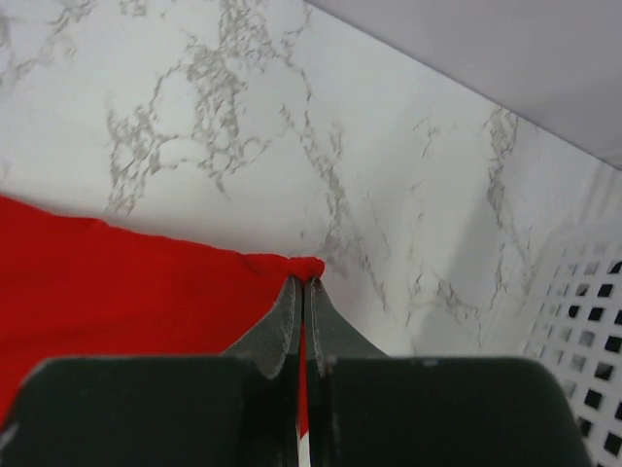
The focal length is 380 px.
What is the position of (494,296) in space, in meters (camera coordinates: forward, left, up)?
(0.213, -0.104, -0.035)

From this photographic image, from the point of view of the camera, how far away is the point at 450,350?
0.679ft

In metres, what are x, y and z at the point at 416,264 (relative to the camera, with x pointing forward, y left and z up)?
(0.205, -0.058, -0.016)

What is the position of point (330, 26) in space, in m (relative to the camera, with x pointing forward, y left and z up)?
(0.199, -0.011, 0.110)

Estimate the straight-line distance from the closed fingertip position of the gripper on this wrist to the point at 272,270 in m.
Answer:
0.033

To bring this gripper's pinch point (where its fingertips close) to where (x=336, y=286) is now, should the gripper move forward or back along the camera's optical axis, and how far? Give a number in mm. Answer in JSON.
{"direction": "forward", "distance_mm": 47}

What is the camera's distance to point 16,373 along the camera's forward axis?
0.163 metres

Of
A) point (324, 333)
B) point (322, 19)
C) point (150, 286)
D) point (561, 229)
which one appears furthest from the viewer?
point (561, 229)

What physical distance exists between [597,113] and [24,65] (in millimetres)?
278

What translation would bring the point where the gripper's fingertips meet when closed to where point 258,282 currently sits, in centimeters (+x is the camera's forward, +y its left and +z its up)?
(3.0, 2.2, -0.2)

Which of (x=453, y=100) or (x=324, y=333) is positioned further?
(x=453, y=100)

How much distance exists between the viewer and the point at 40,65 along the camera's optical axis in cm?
17.3

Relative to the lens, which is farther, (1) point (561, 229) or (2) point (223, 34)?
(1) point (561, 229)

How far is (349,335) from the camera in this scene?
3.55 inches

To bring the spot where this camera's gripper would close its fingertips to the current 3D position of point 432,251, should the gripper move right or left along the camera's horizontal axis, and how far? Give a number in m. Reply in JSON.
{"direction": "right", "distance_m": 0.069}

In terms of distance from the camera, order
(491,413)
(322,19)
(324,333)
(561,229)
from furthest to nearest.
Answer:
1. (561,229)
2. (322,19)
3. (324,333)
4. (491,413)

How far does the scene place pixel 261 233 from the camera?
0.622 feet

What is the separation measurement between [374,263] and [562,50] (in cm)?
12.7

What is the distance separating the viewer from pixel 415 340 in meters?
0.203

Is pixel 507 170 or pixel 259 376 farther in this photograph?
pixel 507 170

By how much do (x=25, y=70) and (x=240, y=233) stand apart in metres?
0.122

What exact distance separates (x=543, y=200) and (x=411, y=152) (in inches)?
3.42

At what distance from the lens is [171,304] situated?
174 millimetres

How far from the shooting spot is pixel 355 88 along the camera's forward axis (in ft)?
0.658

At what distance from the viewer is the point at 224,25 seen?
0.620 feet

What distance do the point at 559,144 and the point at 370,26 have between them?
0.131 m
